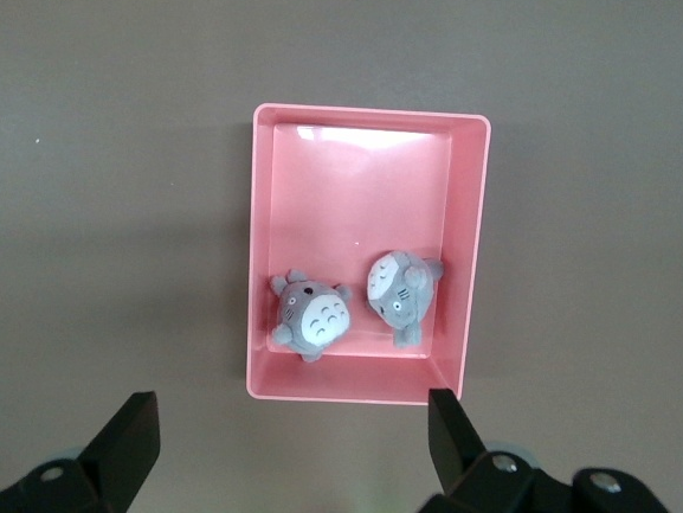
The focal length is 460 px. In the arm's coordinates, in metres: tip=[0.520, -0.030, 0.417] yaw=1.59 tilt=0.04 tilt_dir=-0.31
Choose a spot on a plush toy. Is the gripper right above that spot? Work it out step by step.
Plush toy: at (314, 314)
Spot straight below the gripper: (316, 226)
Offset right in the picture ≈ -0.002 m
Offset up in the picture ≈ -0.093 m
Picture right, in the arm's axes = (cos(yaw), sin(yaw)) = (cos(1.59), sin(1.59)) = (-0.019, 1.000)
Picture up, in the arm's axes = (-sin(yaw), cos(yaw)) = (-1.000, -0.019)
Move = offset right × picture right + offset up × picture up = -0.002 × (-0.019, 1.000) + (-0.093) × (-1.000, -0.019) = (0.093, 0.000) m
New position = tip + move = (0.520, -0.030) + (0.093, 0.000) = (0.613, -0.030) m
Length of the move = √(0.093² + 0.000²) = 0.093 m
Lined up (within 0.02 m)? 0.093 ≥ 0.02, so no
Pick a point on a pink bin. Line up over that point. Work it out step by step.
Pink bin: at (356, 184)
Spot straight below the gripper: (316, 226)
Offset right in the picture ≈ 0.052 m
Offset up in the picture ≈ 0.052 m
Picture right, in the arm's axes = (cos(yaw), sin(yaw)) = (cos(1.59), sin(1.59)) = (-0.019, 1.000)
Picture up, in the arm's axes = (-sin(yaw), cos(yaw)) = (-1.000, -0.019)
Move = offset right × picture right + offset up × picture up = 0.052 × (-0.019, 1.000) + 0.052 × (-1.000, -0.019) = (-0.053, 0.051) m
New position = tip + move = (0.520, -0.030) + (-0.053, 0.051) = (0.467, 0.021) m
Length of the move = √((-0.053)² + 0.051²) = 0.074 m
Lined up already (within 0.02 m)? 0.074 ≥ 0.02, so no
